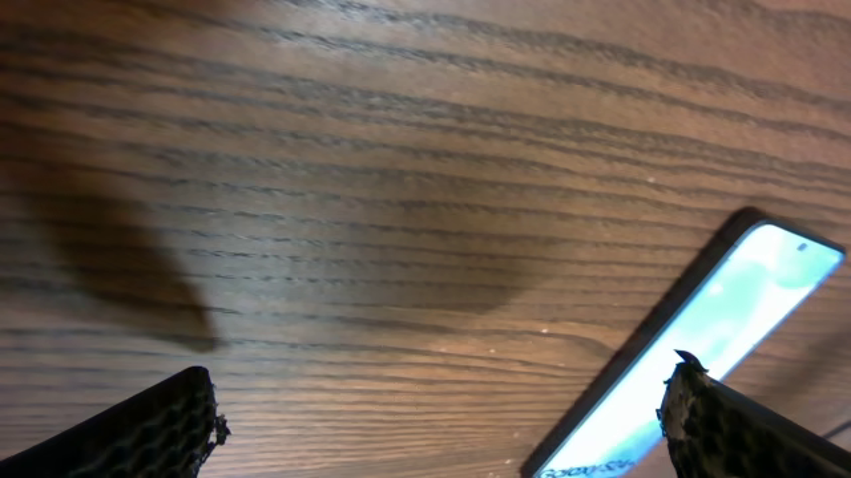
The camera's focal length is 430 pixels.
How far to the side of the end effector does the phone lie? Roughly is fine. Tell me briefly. About 12 centimetres to the right.
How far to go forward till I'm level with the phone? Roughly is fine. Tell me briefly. 7 centimetres more.
